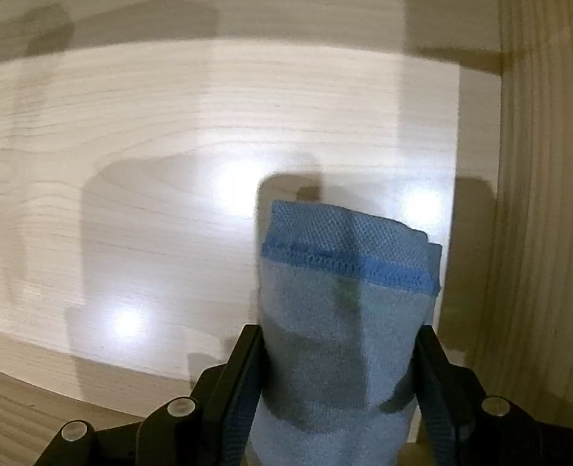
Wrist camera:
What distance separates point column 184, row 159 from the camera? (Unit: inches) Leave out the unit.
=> 5.7
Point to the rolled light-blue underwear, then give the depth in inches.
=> column 339, row 351, 3.5 inches
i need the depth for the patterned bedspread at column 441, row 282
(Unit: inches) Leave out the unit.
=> Not visible
